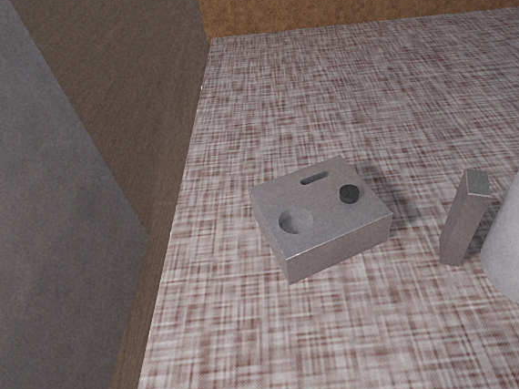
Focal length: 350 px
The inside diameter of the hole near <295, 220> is 3.0cm.
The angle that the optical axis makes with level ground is 46 deg.
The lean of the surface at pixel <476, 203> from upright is 0 deg.
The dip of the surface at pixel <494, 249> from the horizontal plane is 88 deg.
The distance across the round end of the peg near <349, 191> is 1.8cm.
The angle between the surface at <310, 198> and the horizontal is 0 deg.
